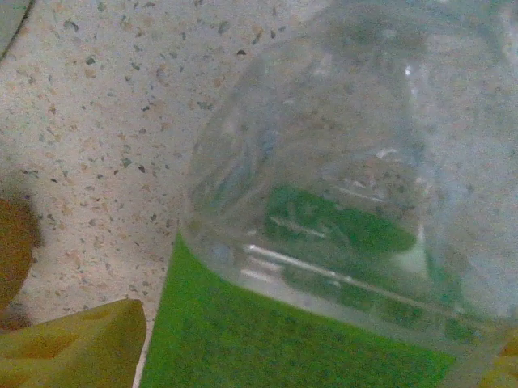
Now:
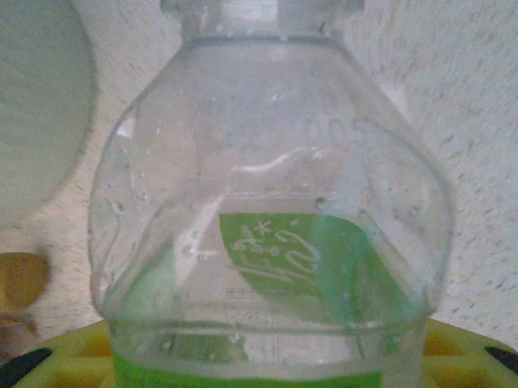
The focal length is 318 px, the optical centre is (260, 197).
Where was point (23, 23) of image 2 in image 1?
out of view
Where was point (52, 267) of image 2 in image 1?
[42, 219]
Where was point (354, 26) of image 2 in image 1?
out of view
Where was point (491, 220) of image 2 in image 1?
out of view
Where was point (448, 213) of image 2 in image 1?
out of view
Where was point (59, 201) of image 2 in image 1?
[27, 66]
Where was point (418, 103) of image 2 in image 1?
out of view
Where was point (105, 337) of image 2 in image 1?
on the gripper
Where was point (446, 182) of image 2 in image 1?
out of view
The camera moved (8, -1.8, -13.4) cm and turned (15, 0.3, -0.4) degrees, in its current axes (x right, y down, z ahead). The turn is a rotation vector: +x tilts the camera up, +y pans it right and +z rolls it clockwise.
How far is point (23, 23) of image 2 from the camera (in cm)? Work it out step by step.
Same point in image 1: out of view, so can't triangulate
Depth by eye ≈ 17.6 cm
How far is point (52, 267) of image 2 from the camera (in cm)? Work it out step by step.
Same point in image 1: (42, 219)
Lens distortion: small
With the camera's turn undone = (42, 219) rotated by (-15, -0.3, 0.4) degrees = (27, 305)
Parallax in y = 305 - 267 = 38 px
Pixels from centre = 305 - 197 = 108 px
Depth = (focal length · move down - pixels from centre · move ahead) / parallax = (318 · (-1.8) - 108 · (-13.4)) / 38 = (-572.4 - (-1447.2)) / 38 = 874.8 / 38 = 23.0 cm
